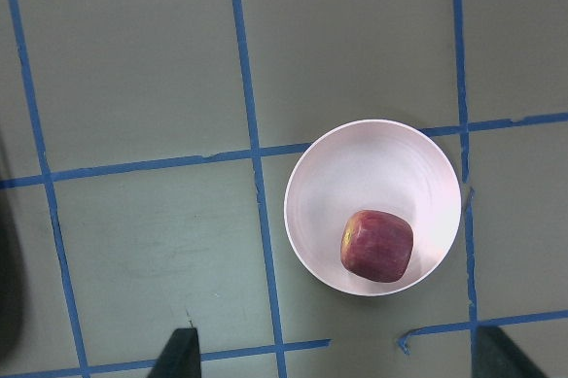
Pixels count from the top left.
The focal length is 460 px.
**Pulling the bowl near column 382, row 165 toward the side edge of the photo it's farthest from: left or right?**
left

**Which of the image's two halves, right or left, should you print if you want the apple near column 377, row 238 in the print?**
right

